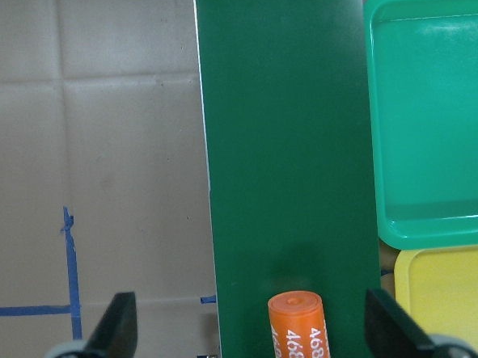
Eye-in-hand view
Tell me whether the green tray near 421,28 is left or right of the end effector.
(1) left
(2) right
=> 2
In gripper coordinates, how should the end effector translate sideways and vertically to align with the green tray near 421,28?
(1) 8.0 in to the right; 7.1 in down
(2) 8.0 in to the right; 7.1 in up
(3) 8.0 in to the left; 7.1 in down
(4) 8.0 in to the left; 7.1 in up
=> 2
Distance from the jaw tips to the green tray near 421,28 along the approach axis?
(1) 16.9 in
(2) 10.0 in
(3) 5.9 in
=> 2
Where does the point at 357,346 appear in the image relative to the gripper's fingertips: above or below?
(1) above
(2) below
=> 2
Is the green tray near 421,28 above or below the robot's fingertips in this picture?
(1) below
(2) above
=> 2
